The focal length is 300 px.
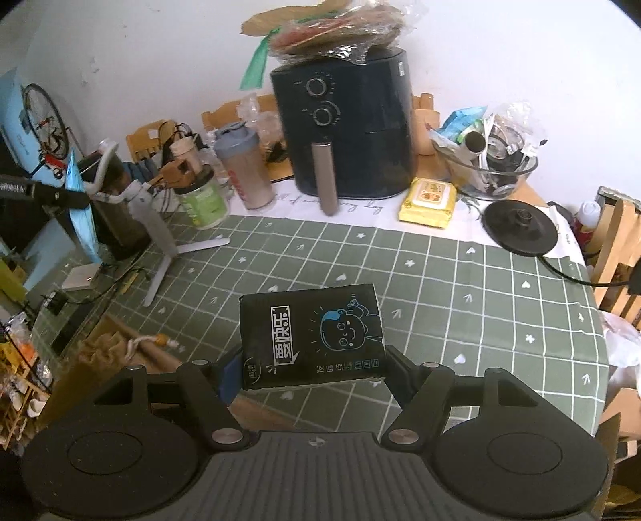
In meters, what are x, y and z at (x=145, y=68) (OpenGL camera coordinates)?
(-0.745, 0.916, -0.905)

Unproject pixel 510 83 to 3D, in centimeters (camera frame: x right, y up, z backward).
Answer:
(48.8, 49.2, -51.5)

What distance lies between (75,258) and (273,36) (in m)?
0.85

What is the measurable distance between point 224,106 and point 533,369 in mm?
1144

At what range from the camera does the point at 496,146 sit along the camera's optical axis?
17.57 inches

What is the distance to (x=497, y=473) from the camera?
40mm

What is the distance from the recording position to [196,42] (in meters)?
0.76

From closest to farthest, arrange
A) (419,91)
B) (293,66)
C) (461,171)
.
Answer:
(293,66), (461,171), (419,91)

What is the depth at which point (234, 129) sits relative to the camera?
0.49 m

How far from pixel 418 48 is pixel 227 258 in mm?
690

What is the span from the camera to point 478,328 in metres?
0.36

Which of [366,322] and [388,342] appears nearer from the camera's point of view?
[366,322]

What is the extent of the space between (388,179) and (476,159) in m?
0.18

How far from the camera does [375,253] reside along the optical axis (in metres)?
0.49

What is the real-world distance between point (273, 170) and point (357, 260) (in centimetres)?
41.5

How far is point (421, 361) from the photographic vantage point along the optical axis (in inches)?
13.67

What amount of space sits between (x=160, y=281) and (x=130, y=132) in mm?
1257

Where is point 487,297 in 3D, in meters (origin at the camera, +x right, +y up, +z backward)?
(0.245, -0.027, -0.383)

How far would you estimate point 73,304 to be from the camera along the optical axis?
57.0 centimetres

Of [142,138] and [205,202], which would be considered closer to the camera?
[205,202]

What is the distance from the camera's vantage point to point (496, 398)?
67 millimetres

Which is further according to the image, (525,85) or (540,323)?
(525,85)

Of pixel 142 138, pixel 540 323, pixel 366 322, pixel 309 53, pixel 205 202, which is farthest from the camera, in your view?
pixel 142 138
